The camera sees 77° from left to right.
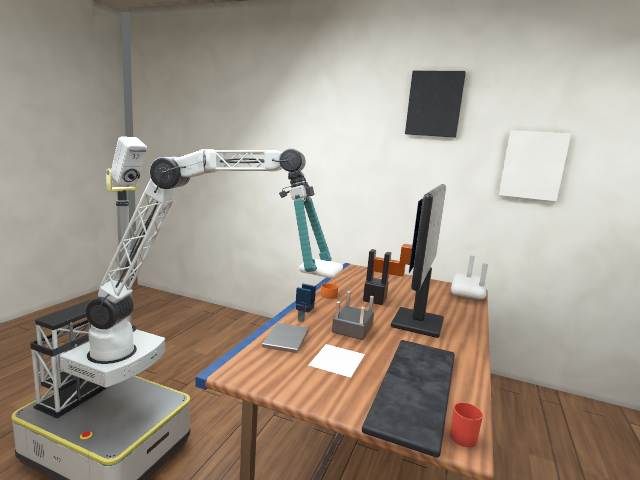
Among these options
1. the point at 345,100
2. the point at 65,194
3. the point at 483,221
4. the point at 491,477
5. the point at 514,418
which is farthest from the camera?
the point at 65,194

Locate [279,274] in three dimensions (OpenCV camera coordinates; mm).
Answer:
(-367, 312, 3620)

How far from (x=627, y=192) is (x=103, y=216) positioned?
4.370 meters

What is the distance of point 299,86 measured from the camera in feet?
10.567

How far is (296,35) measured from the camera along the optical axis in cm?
315.2

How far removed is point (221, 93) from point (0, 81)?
1610 mm

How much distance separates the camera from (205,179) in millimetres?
3727

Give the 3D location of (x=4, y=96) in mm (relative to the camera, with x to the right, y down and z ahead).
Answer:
(-2385, -1085, 3023)

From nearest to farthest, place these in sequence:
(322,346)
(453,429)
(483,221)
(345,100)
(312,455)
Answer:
(453,429) < (322,346) < (312,455) < (483,221) < (345,100)

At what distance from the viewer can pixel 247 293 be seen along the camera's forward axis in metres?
3.791

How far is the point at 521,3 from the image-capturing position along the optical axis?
256.7 centimetres

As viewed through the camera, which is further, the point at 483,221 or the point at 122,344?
the point at 483,221

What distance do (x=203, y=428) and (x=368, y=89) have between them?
254.8 cm

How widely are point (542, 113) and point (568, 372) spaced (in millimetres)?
1830

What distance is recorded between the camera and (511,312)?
115.79 inches

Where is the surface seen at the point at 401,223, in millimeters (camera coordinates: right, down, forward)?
(636, -129, 3121)

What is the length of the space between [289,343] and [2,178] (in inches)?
112.28

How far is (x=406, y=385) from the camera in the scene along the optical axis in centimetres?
147.6

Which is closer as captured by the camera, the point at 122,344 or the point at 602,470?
the point at 122,344

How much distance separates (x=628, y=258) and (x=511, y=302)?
767 millimetres

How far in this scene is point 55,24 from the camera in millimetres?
3285

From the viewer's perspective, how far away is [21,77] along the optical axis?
3.111 m

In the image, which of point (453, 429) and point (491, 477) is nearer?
point (491, 477)
